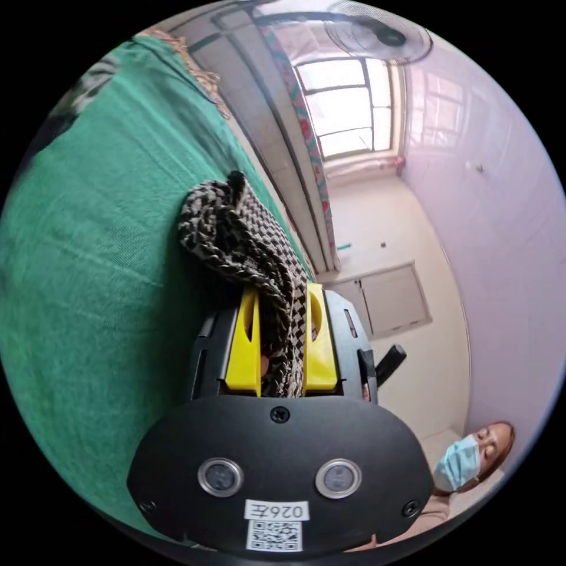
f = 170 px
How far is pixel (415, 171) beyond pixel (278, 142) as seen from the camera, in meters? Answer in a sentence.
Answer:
Pixel (415, 171) is 1.42 meters farther back.
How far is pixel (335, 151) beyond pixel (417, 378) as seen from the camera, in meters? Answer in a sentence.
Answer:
Pixel (335, 151) is 0.57 meters farther back.
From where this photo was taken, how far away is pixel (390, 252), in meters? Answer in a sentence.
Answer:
It's about 2.84 meters away.
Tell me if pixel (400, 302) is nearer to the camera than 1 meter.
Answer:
no
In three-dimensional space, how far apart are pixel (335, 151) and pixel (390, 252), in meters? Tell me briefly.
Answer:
Looks like 2.42 meters.
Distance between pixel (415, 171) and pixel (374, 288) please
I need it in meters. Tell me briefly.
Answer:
Somewhere around 2.79 meters.
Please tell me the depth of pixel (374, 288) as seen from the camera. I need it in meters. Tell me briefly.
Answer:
2.86 meters, roughly.
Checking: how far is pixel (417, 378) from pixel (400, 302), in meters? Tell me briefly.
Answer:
Just about 1.45 meters.
